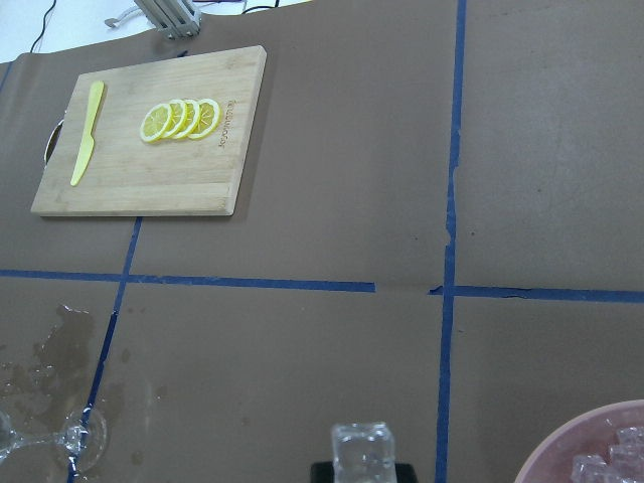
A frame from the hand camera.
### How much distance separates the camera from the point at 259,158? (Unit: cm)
57.9 cm

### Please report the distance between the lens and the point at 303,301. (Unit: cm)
49.1 cm

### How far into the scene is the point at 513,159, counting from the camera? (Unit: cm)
46.6 cm

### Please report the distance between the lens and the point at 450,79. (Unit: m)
0.524 m

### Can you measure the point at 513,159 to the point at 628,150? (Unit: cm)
9.9 cm

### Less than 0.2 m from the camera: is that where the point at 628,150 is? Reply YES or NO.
NO

